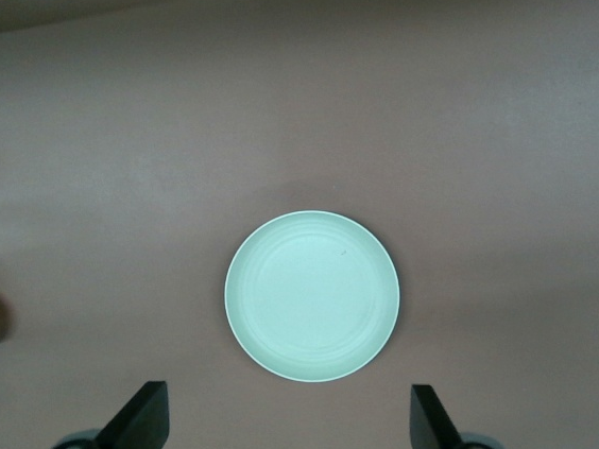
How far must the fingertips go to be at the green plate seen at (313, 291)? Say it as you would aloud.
thirty-nine centimetres
